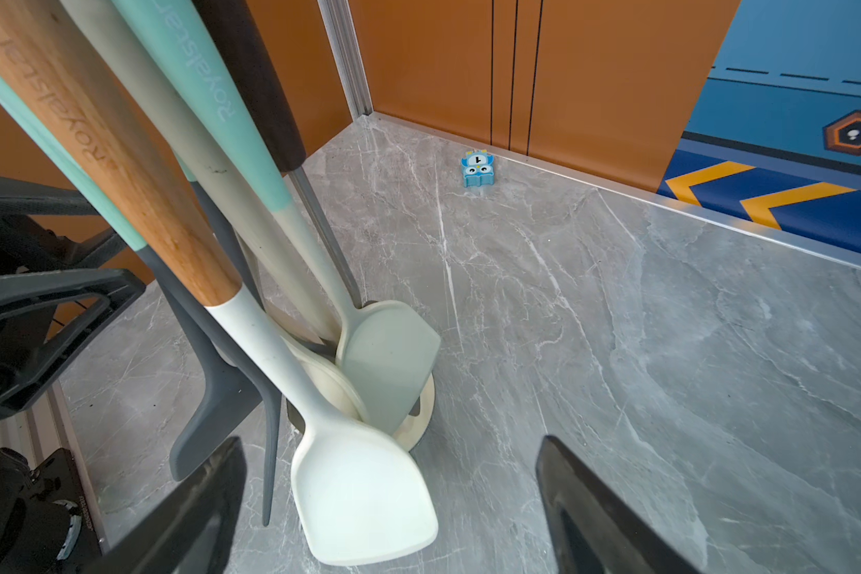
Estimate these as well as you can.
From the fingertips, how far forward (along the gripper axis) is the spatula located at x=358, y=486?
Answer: Approx. 83 millimeters.
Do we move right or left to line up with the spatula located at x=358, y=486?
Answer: Left.
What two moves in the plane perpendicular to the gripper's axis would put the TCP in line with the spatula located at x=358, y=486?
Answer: Left by 23 millimeters, then down by 147 millimeters.
